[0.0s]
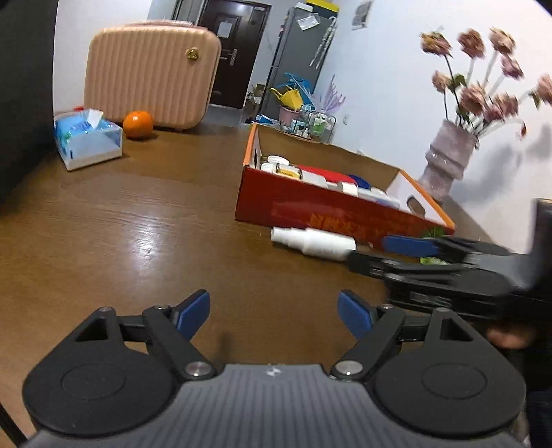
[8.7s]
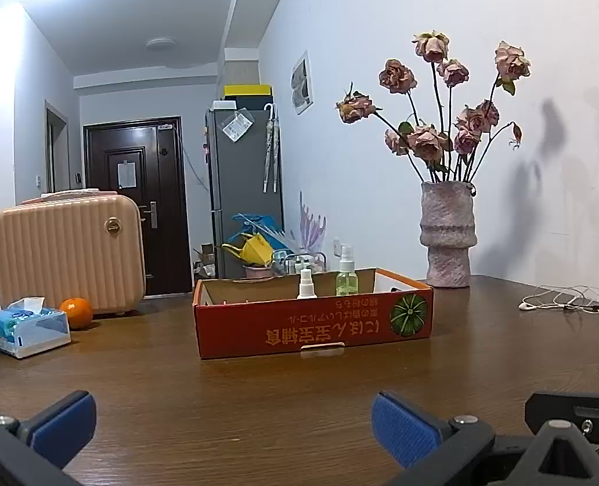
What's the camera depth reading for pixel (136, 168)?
Its depth is about 478.9 centimetres.
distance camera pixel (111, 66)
Estimated at 419.9 centimetres.
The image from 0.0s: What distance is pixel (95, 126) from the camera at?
Pixel (95, 126) sits about 30.0 centimetres away.
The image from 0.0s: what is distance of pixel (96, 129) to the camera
30.2 centimetres.
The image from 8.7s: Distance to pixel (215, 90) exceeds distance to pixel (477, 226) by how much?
378.4 centimetres behind.
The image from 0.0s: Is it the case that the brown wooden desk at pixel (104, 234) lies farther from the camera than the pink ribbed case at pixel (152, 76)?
no
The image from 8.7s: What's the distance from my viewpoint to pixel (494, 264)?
The depth is 109.0 centimetres.
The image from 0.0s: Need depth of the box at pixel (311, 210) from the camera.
Its depth is about 29.9 centimetres.
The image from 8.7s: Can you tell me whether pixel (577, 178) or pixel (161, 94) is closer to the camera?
pixel (577, 178)
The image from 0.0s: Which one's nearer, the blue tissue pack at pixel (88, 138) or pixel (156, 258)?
I'd say pixel (156, 258).
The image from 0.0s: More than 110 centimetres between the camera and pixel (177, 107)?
no
